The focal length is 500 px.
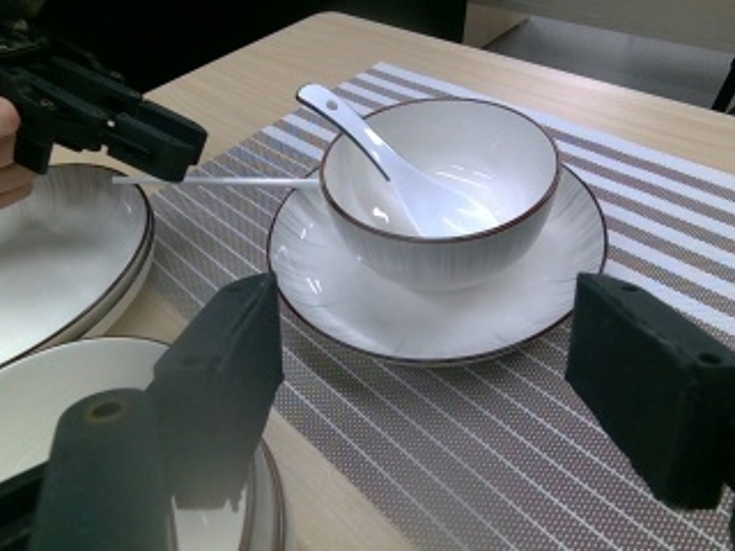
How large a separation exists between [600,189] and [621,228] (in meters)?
0.039

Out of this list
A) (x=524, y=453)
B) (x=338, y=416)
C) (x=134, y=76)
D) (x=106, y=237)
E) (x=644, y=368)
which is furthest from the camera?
(x=134, y=76)

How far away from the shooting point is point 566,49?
73.12 inches

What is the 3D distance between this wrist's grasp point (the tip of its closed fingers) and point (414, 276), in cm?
10.6

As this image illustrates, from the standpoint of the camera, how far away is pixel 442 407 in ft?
0.760

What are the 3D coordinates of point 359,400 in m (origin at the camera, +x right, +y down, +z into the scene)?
(-0.004, 0.060, 0.240)

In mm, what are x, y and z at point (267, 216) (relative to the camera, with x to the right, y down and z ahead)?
(-68, -40, 343)

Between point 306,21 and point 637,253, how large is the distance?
474 millimetres

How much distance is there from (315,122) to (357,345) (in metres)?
0.253

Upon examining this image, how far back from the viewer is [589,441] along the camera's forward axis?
0.694ft

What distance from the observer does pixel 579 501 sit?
0.643 ft

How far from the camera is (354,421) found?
233 mm

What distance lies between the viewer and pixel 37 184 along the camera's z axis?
1.136 ft

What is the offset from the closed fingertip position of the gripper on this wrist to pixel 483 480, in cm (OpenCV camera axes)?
(3.6, 8.0, 9.4)

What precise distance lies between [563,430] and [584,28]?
7.160 ft

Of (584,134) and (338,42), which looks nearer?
(584,134)

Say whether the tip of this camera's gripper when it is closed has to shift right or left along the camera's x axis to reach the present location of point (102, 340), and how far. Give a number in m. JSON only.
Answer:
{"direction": "left", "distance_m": 0.097}

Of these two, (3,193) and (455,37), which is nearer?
(3,193)

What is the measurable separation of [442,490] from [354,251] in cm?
11.0

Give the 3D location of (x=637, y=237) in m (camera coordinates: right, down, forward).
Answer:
(0.159, -0.022, 0.288)

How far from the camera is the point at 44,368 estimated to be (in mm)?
161

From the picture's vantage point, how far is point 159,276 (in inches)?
12.51

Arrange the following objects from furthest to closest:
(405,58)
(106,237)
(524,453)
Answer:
(405,58) → (106,237) → (524,453)

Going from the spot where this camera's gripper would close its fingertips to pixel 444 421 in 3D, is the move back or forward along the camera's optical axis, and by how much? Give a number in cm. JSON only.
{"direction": "forward", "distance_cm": 11.5}

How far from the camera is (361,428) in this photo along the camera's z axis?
23.0cm

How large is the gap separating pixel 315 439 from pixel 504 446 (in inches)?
3.31

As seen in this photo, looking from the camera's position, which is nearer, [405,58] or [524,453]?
[524,453]
